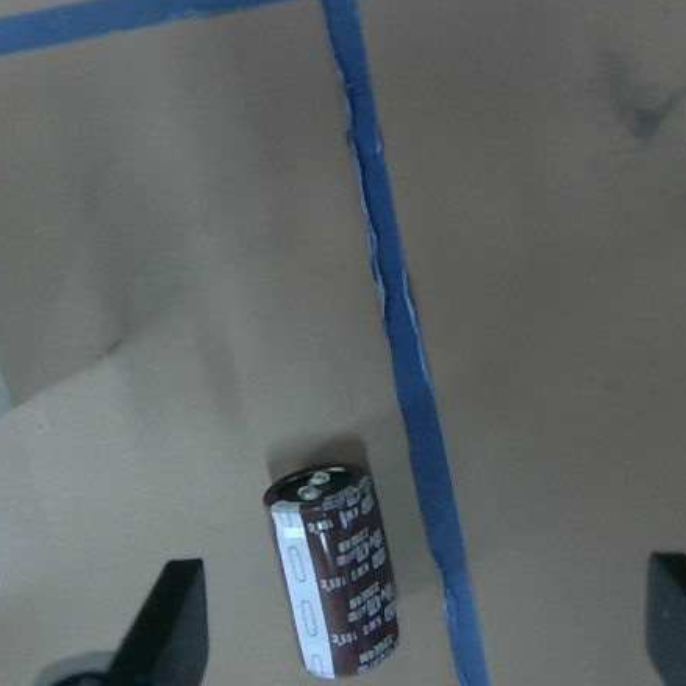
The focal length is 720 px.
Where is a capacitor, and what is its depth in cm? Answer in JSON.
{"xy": [322, 507], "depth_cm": 18.8}
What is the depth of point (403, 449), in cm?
21.6
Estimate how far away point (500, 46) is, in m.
0.199
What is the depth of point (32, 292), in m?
0.206
